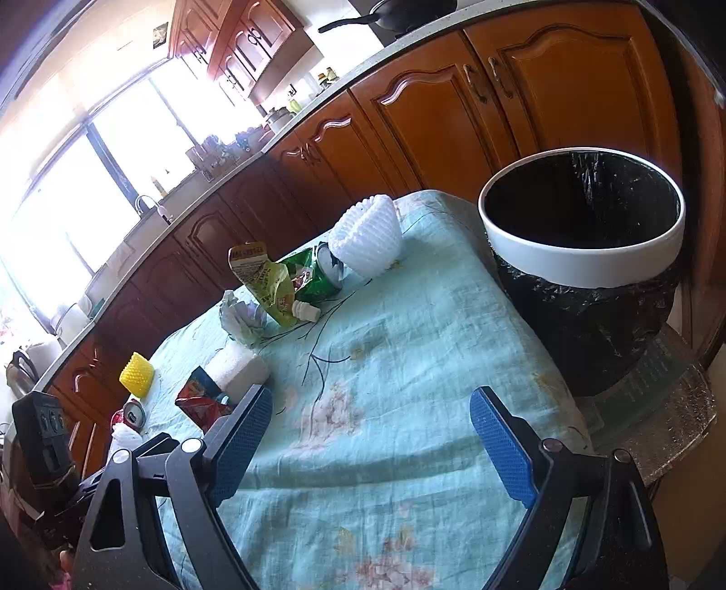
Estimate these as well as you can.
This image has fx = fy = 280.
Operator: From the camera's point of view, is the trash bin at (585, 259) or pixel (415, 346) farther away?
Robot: Probably pixel (415, 346).
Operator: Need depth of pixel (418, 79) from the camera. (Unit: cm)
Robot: Estimated at 54.0cm.
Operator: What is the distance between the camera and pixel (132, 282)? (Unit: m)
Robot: It's about 1.132m away.
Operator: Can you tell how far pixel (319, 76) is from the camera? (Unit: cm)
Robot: I'd estimate 118.0cm.
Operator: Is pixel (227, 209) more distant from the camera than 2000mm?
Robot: nope
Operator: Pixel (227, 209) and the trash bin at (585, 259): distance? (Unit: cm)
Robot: Looks like 161.1cm.
